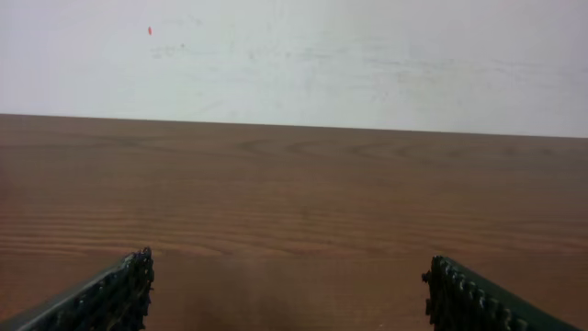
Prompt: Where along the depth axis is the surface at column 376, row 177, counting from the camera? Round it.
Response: 48 cm

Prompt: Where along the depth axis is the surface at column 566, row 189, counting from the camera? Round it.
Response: 50 cm

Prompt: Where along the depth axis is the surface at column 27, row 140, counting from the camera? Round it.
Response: 48 cm

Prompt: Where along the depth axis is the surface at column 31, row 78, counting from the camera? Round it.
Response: 52 cm

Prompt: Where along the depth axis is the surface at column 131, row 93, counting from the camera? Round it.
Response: 55 cm

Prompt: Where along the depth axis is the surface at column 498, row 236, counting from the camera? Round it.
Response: 38 cm

